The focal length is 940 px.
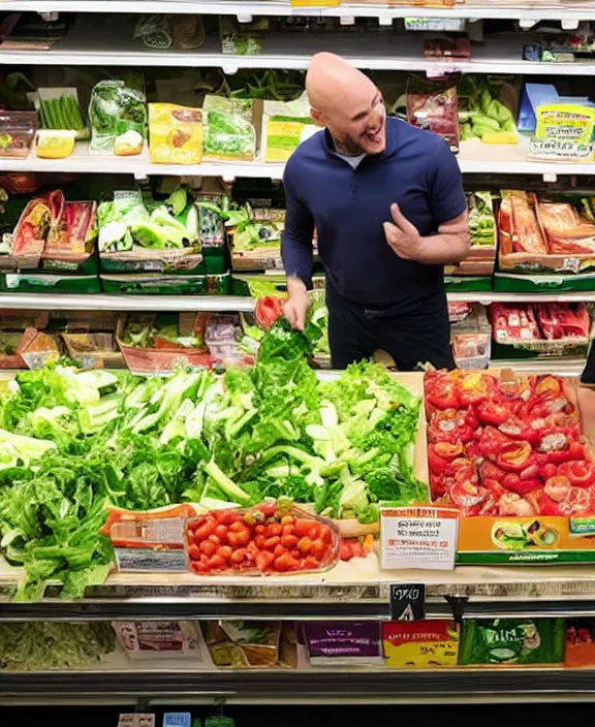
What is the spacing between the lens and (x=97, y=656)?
2641 mm

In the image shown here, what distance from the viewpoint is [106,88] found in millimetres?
4082

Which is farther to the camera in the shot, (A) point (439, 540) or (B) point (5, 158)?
(B) point (5, 158)

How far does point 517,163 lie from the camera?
4.00 m

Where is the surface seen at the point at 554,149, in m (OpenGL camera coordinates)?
(1.09, 0.91, -3.97)

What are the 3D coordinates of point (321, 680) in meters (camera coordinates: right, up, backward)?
(0.07, -0.89, -2.63)

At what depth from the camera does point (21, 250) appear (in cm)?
413

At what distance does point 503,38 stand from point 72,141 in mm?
1935

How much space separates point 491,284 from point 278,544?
7.90ft

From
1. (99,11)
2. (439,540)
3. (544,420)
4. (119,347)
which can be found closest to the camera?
(439,540)

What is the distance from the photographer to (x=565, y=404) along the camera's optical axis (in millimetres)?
2646

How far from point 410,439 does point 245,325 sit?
6.99ft

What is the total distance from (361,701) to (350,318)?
1.47m

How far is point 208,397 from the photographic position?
270cm

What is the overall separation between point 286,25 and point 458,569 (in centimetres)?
275

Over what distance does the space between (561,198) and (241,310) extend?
1566 millimetres

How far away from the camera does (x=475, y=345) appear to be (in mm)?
4500

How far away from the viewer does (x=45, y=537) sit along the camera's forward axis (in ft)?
7.39

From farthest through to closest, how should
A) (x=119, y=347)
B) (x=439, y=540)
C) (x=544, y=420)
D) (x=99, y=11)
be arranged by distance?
1. (x=119, y=347)
2. (x=99, y=11)
3. (x=544, y=420)
4. (x=439, y=540)

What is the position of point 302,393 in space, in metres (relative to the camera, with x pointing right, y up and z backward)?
(0.01, -0.09, -2.63)

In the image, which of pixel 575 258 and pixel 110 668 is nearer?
pixel 110 668

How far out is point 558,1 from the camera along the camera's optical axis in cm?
366

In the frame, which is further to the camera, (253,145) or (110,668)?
(253,145)
